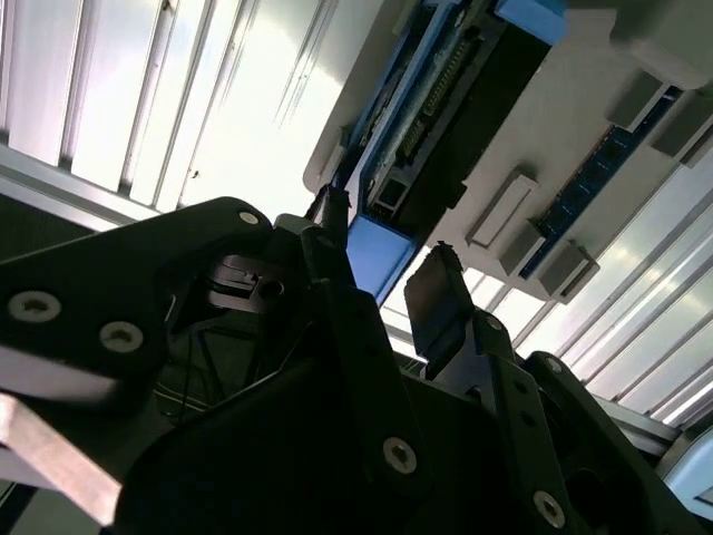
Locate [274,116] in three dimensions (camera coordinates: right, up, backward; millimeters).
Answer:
(-50, 93, -275)

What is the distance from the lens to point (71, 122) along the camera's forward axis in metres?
0.28

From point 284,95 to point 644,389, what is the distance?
1.261 ft

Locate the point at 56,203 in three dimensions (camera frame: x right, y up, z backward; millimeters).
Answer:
(-206, 43, -303)

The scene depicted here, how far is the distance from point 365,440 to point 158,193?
28.5 centimetres

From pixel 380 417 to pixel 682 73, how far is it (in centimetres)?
13.4

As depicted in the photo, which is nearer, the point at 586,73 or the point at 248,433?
the point at 248,433

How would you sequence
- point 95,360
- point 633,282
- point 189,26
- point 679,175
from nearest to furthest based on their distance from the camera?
point 95,360 < point 189,26 < point 679,175 < point 633,282

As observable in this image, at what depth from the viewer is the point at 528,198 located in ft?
0.92

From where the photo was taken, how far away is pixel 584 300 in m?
0.34

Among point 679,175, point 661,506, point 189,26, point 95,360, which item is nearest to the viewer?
point 95,360

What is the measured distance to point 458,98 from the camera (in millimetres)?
120

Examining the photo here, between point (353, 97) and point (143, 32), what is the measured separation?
0.414 ft

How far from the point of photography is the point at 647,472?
8.9 cm

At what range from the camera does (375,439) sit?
64mm

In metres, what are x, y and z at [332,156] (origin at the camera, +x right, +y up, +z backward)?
(-0.013, 0.067, -0.272)

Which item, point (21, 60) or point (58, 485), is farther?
point (21, 60)

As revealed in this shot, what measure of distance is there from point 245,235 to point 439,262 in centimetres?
6.9

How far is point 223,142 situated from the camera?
0.28 metres

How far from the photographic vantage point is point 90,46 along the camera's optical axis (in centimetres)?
25.5

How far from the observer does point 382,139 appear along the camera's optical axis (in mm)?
150

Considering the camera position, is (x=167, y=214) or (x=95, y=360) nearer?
(x=95, y=360)

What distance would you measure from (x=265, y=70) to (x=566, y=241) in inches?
8.97
